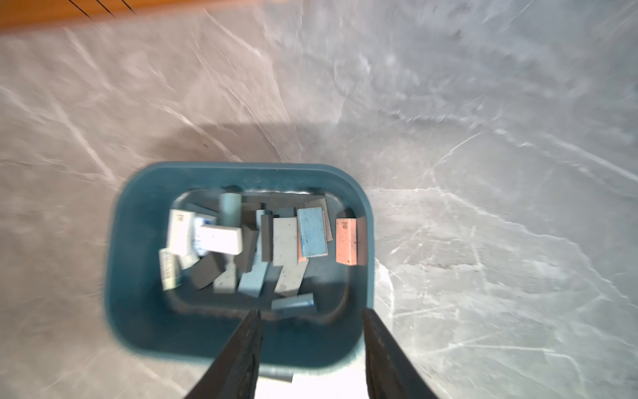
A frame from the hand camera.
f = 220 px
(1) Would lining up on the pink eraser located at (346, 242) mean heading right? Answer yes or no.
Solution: Yes
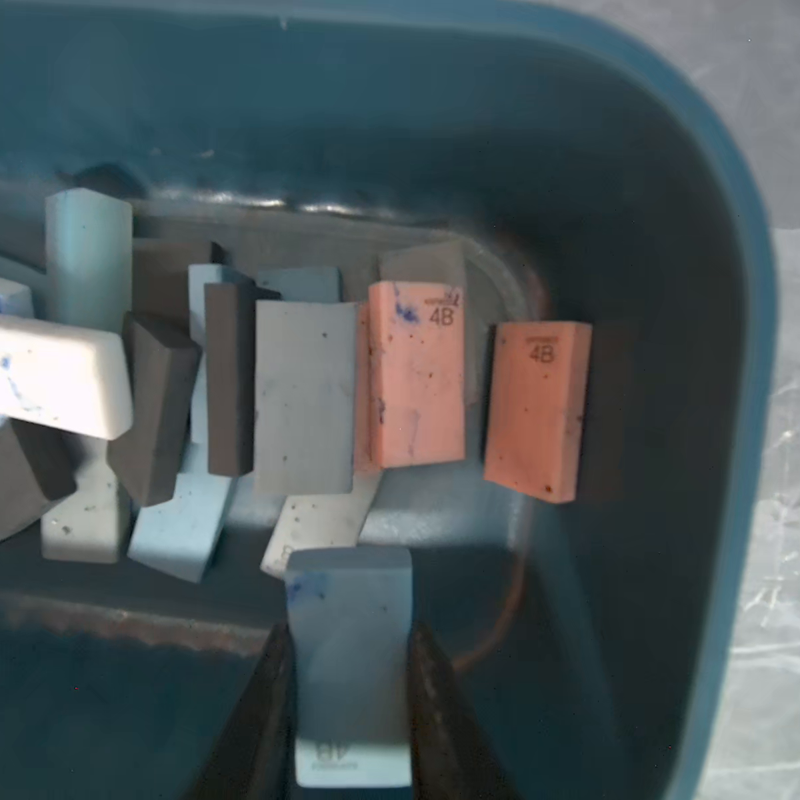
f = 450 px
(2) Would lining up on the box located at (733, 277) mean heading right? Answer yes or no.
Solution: Yes
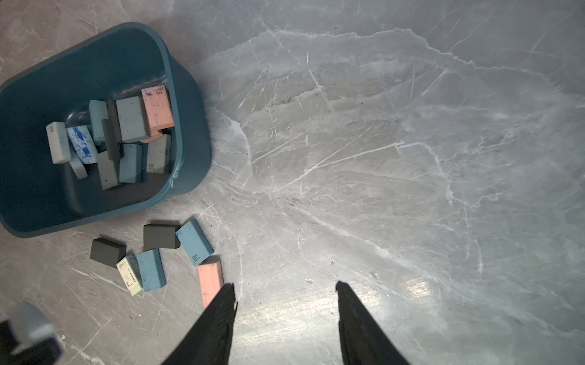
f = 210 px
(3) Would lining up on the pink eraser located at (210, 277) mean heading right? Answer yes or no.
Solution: No
